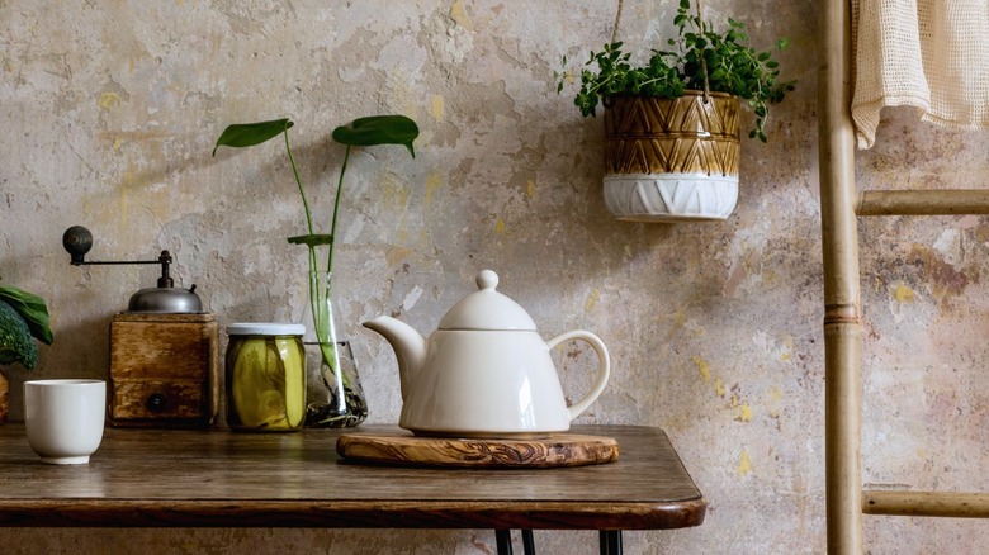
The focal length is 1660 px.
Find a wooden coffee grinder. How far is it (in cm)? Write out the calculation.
Location: (159, 350)
Edge pixels: (80, 226), (189, 426)
Apparent size = √((189 − 80)² + (426 − 226)²) = 228 px
Physical size ≈ 24.2 cm
Distance = focal length × physical size / apparent size = 1660 × 24.2 / 228 = 176.2 cm
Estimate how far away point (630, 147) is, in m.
1.725
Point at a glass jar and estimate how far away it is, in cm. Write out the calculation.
Location: (265, 376)
Edge pixels: (265, 323), (266, 431)
Apparent size = √((266 − 265)² + (431 − 323)²) = 108 px
Physical size ≈ 11.1 cm
Distance = focal length × physical size / apparent size = 1660 × 11.1 / 108 = 170.6 cm
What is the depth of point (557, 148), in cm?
184.3
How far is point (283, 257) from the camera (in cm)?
186.2
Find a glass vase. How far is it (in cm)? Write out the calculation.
Location: (330, 366)
Edge pixels: (317, 271), (339, 427)
Apparent size = √((339 − 317)² + (427 − 271)²) = 158 px
Physical size ≈ 16.7 cm
Distance = focal length × physical size / apparent size = 1660 × 16.7 / 158 = 175.5 cm
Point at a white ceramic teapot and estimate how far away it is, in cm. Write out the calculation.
Location: (486, 371)
Edge pixels: (364, 323), (602, 384)
Apparent size = √((602 − 364)² + (384 − 323)²) = 246 px
Physical size ≈ 22.4 cm
Distance = focal length × physical size / apparent size = 1660 × 22.4 / 246 = 151.2 cm
